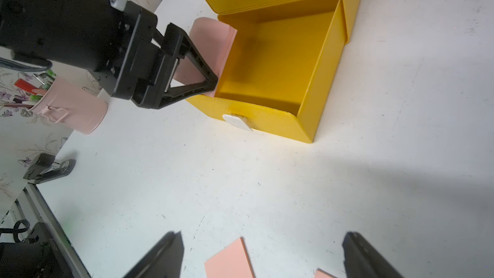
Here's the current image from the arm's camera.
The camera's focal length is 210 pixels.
On the wrist camera, does the arm need to shift up or down to be pointed dead at the flat pink note at (231,275)? Use a full sentence.
Answer: From the wrist cam's viewpoint, getting the tool on the flat pink note at (231,275) means going down.
Please say whether the flat pink note at (231,275) lies to the right of the robot's hand.
Answer: nope
what's the forward distance to the flat pink note at (231,275) from the fingertips along the tool axis
Use a full sentence.
Answer: Along the tool axis, the flat pink note at (231,275) sits beyond the tool tip by 0.066 m.
